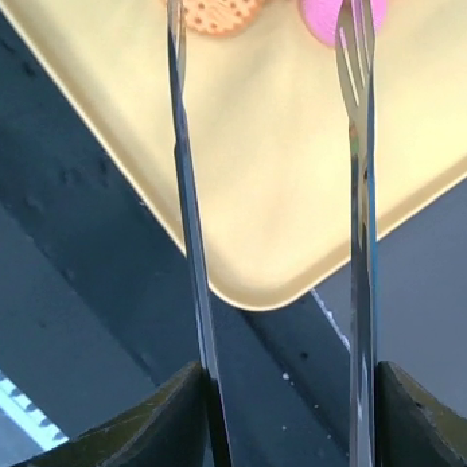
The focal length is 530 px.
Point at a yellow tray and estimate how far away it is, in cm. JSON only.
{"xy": [459, 90], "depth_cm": 29.2}
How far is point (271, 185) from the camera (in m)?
0.277
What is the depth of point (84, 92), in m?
0.240
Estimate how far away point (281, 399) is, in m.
0.314
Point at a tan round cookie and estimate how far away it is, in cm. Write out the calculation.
Position in the image: (220, 0)
Edges: (183, 4), (263, 4)
Size in the image = 263 - 183 = 80 px
Actual size ≈ 3.6 cm
Distance = focal length × actual size / size in the image = 530 × 3.6 / 80 = 23.9 cm
